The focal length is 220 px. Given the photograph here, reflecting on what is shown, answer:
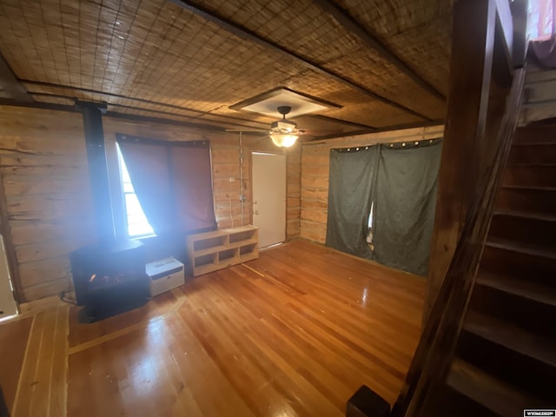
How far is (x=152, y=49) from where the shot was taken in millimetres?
1370

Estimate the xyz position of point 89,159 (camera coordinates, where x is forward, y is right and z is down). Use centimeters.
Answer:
(264, -227, -59)

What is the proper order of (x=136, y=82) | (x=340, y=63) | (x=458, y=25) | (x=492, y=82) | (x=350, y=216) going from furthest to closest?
(x=350, y=216)
(x=492, y=82)
(x=136, y=82)
(x=340, y=63)
(x=458, y=25)

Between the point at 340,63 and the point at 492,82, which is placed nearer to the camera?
the point at 340,63

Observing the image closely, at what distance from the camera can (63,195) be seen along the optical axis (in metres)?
2.70

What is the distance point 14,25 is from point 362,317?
3.52 m

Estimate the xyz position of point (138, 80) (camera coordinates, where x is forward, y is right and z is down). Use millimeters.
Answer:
(1836, -1165, -1070)

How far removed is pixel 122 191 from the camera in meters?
3.12

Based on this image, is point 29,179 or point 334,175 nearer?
point 29,179

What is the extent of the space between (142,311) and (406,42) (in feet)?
11.7

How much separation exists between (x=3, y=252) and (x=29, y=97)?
66.3 inches

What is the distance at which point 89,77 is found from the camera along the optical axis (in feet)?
5.89

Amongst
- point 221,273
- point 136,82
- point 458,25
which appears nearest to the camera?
point 458,25

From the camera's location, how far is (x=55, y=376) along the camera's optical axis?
180 cm

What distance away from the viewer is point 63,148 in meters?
2.67

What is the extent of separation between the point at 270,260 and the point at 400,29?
3718 mm

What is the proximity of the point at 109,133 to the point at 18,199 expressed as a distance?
121cm

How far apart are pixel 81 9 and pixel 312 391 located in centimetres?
269

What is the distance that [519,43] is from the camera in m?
2.05

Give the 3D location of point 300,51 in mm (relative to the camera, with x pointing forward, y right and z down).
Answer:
(1401, 141, -1000)

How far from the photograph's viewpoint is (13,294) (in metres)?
2.49

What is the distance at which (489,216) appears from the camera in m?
1.42

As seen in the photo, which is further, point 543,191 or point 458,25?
point 543,191
